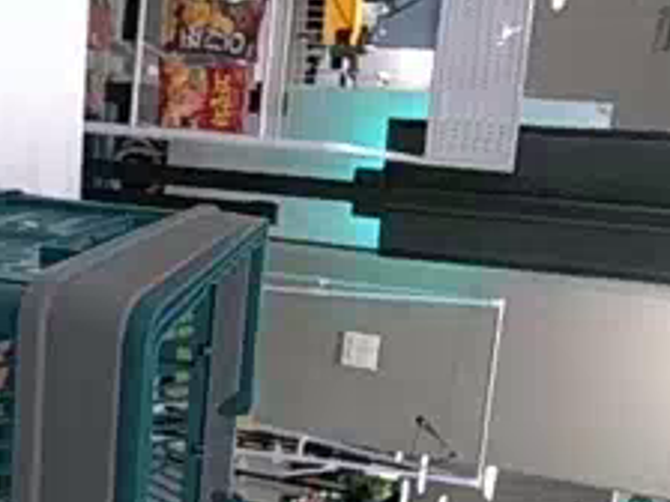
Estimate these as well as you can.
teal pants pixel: No teal pants visible
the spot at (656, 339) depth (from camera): 2.3 m
